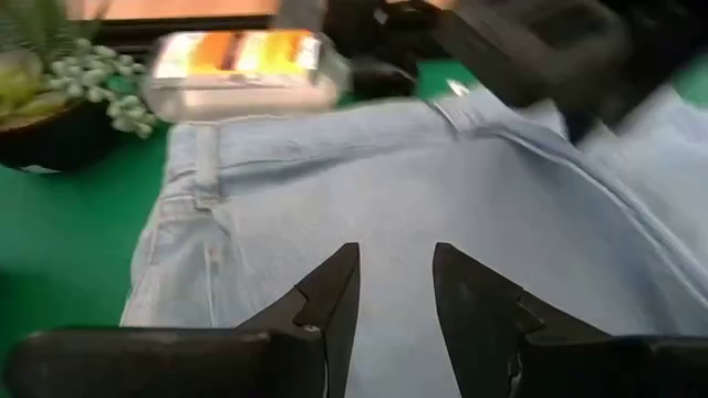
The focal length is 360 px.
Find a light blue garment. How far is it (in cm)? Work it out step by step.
Pixel: (399, 176)
Edges: (133, 282), (667, 220)
Size in pixels = √((667 − 133)² + (282 − 220)²) = 538 px
True size ≈ 29.8 cm
Distance from the camera = focal length × true size ÷ size in pixels = 360 × 29.8 ÷ 538 = 19.9 cm
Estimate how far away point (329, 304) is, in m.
0.069
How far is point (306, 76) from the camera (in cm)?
27.6
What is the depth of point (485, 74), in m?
0.125
